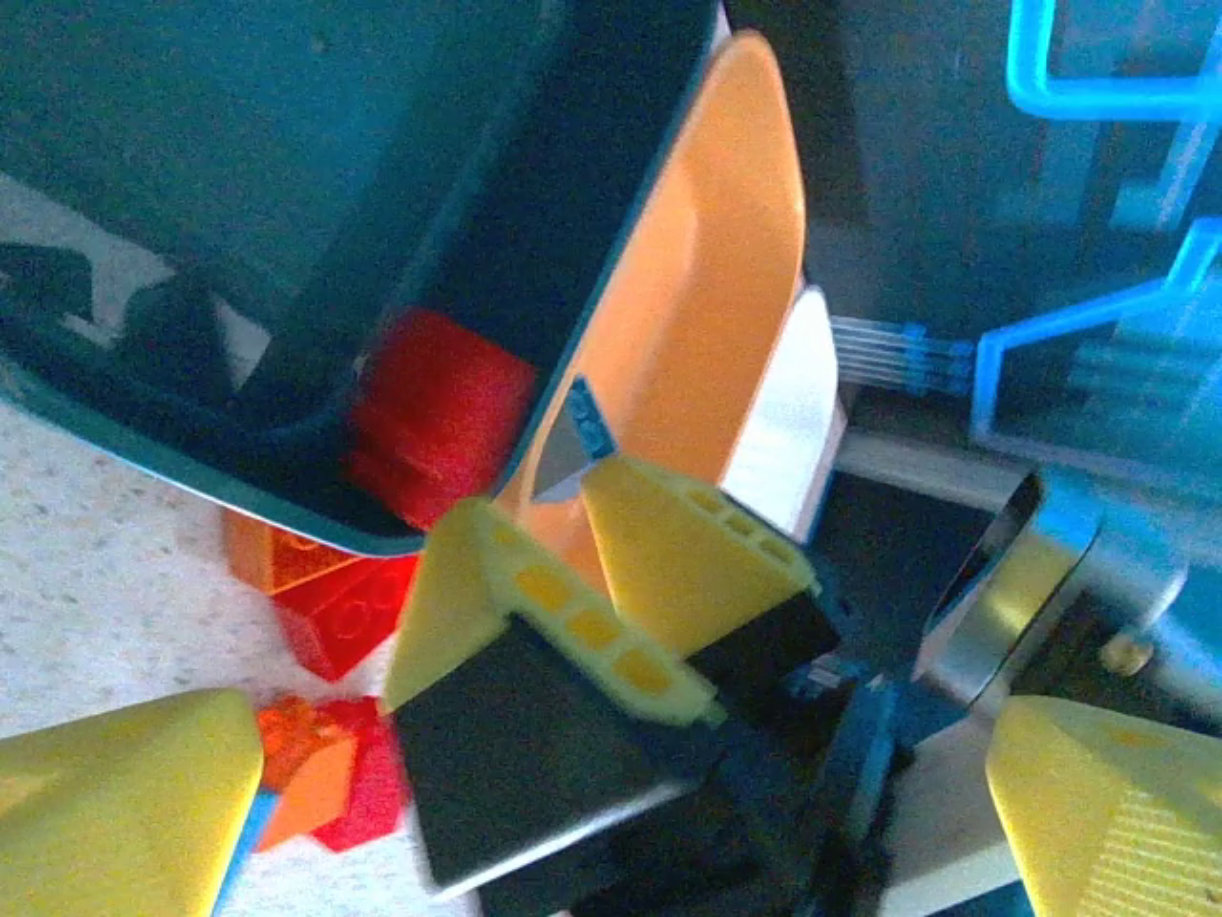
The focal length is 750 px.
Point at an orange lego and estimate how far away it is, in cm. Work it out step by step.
Pixel: (308, 746)
Opposite edges: (305, 832), (307, 704)
Span in pixels = √((307 - 305)² + (832 - 704)²) = 128 px
True span ≈ 3.9 cm
Depth = focal length · true span / span in pixels = 750 · 3.9 / 128 = 22.9 cm
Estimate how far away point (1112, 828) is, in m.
0.071
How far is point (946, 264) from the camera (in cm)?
54.3
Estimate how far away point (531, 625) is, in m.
0.121
